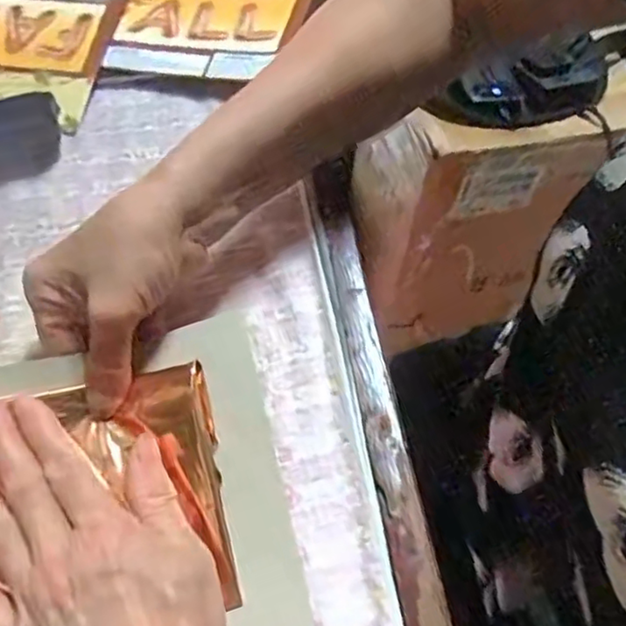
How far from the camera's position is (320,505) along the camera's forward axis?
0.321 metres

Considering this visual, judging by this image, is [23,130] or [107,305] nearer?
[107,305]

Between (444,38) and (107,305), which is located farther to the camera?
(444,38)

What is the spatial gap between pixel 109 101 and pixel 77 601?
1.154 feet

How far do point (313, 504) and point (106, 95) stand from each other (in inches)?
13.25

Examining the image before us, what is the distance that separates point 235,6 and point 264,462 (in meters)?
0.368

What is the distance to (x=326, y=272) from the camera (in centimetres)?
38.7

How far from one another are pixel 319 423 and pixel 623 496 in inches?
6.09

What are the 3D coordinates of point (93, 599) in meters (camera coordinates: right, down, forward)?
(-0.090, 0.117, 0.249)

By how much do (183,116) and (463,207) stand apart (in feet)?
1.372

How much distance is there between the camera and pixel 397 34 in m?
0.351

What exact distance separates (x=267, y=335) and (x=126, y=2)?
1.073ft

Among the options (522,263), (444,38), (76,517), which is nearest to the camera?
(76,517)

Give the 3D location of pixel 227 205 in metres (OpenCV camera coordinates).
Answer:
(-0.047, -0.059, 0.332)

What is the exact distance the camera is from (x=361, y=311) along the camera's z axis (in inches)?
14.64

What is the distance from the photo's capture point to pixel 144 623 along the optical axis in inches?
9.62

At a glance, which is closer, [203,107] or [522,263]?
[203,107]

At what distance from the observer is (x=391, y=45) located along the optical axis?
35.1 cm

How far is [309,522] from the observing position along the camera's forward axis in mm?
317

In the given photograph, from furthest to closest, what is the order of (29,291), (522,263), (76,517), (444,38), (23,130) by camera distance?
(522,263) > (23,130) > (444,38) > (29,291) > (76,517)

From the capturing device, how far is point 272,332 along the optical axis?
1.214 ft

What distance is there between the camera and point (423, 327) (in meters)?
1.013

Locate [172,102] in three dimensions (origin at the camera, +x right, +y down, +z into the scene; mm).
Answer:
(-107, -159, 455)
